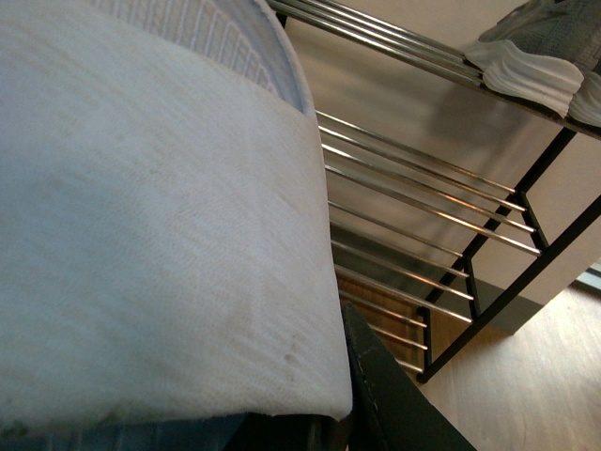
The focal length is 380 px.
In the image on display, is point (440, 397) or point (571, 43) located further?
point (440, 397)

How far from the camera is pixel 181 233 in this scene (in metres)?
0.061

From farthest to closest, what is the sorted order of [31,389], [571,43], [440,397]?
[440,397], [571,43], [31,389]

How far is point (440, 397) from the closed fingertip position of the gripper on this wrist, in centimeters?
67.5

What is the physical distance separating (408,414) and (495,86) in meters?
0.374

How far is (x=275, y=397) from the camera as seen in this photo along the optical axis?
2.34 inches

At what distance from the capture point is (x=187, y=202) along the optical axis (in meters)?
0.062

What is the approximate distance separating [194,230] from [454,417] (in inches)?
28.64

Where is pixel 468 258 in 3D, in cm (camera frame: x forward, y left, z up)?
(68.0, -30.5, -5.3)

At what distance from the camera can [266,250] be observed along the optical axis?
2.60 inches

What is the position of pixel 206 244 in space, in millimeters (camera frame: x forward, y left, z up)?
(61, 16, -2)

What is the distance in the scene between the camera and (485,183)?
1.978 feet

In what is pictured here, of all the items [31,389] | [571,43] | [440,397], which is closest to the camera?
[31,389]

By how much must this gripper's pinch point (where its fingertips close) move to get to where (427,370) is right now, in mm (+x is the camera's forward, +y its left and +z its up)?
(558, -217, -226)

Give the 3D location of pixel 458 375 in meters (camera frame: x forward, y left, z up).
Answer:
(0.709, -0.302, -0.278)

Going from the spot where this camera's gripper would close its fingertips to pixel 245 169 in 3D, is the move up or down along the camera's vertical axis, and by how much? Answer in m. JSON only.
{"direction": "up", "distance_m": 0.034}

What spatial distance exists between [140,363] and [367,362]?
0.133 feet

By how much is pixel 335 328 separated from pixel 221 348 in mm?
27

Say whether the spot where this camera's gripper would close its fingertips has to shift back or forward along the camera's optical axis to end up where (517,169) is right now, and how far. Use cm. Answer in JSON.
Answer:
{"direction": "forward", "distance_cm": 48.6}

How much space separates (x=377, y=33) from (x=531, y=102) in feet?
0.632

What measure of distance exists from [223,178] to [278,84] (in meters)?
0.034

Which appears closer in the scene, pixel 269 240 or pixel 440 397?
pixel 269 240

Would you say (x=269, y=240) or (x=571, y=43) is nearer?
(x=269, y=240)

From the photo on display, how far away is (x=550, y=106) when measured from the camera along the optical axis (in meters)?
0.333

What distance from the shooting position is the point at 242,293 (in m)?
0.062

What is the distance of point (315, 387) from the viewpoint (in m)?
0.065

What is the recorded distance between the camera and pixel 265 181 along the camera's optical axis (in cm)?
7.0
